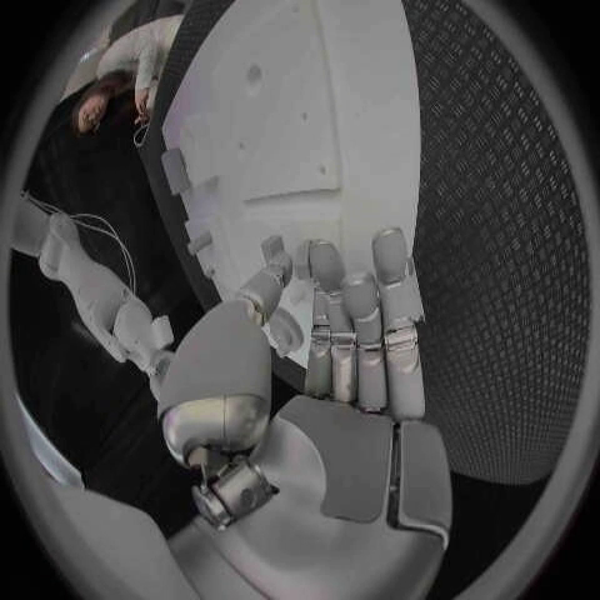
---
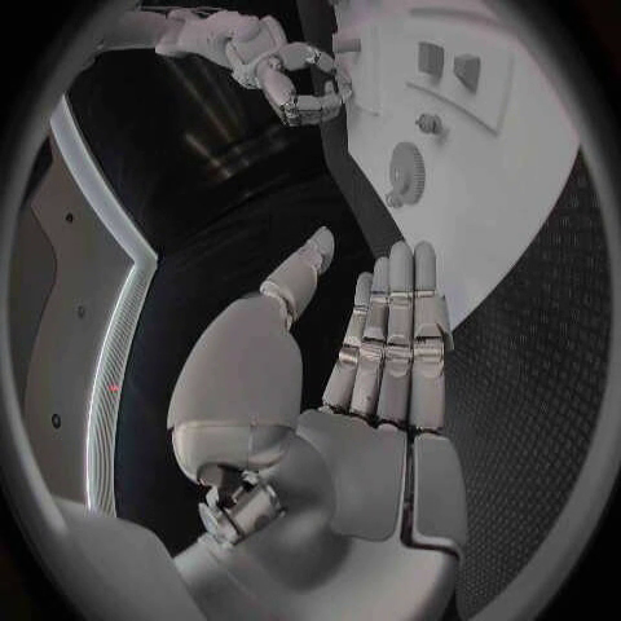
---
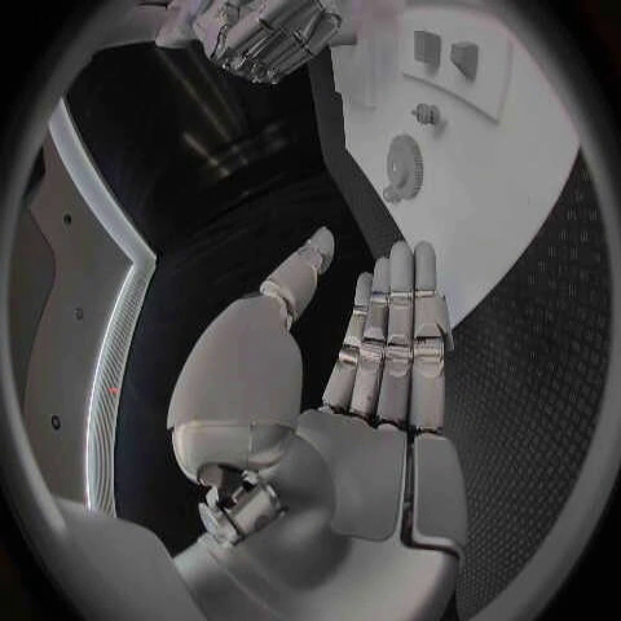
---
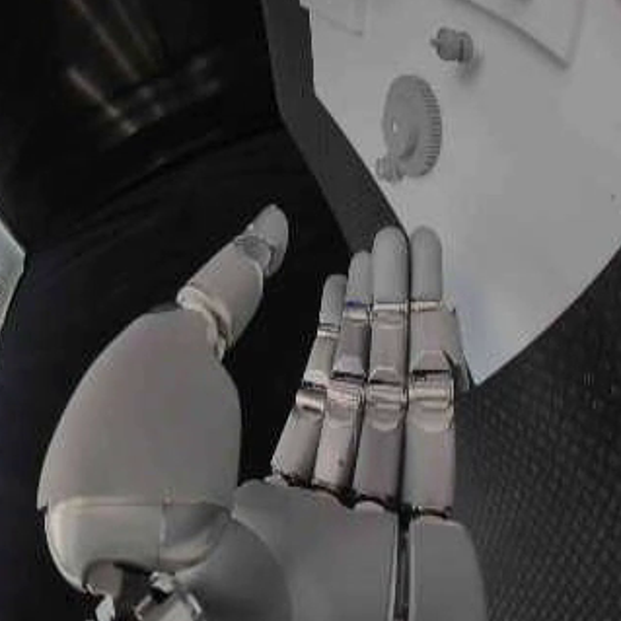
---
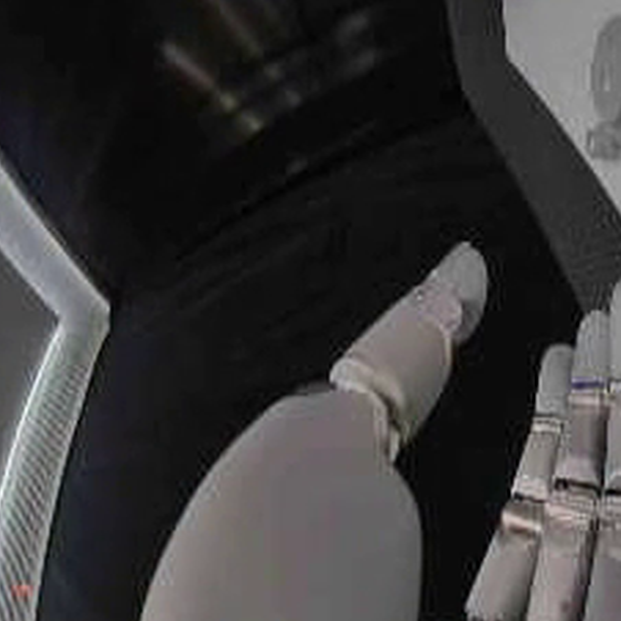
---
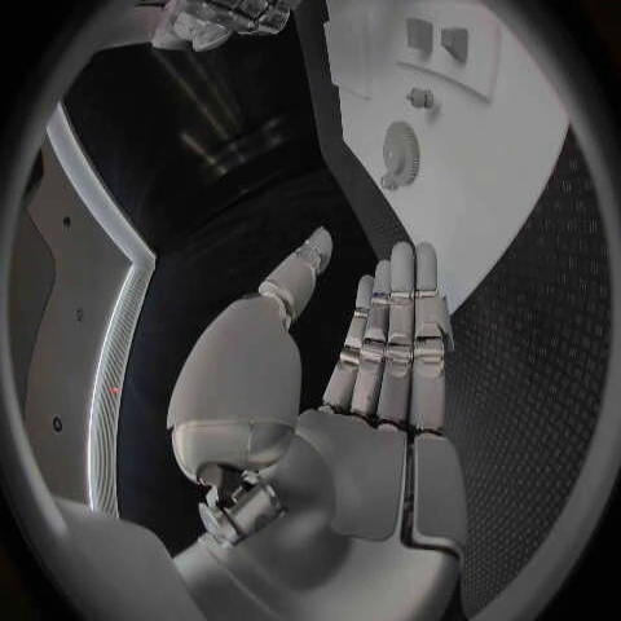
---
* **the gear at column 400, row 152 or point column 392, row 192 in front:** the gear at column 400, row 152
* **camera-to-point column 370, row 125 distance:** 8.1 inches
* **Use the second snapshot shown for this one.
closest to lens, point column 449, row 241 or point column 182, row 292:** point column 449, row 241
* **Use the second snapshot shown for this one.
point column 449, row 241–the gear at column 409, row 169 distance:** 3.0 inches
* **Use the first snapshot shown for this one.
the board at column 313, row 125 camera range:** 3.2 inches
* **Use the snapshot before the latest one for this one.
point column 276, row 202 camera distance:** 85.0 inches
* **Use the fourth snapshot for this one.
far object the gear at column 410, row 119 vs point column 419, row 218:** point column 419, row 218
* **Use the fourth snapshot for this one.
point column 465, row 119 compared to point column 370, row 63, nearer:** point column 465, row 119
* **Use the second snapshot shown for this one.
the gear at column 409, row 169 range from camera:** 6.0 inches
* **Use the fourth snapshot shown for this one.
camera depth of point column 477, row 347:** 6.8 inches
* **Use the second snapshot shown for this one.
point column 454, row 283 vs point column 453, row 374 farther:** point column 453, row 374
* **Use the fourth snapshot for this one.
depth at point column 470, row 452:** 8.0 inches
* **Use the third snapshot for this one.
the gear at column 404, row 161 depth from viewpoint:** 5.8 inches
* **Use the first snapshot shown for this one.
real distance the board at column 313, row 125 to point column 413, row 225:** 3.1 inches
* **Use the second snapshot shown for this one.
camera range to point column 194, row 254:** 61.5 inches
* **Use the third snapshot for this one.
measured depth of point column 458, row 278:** 5.2 inches
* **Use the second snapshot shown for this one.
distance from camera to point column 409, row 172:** 6.1 inches
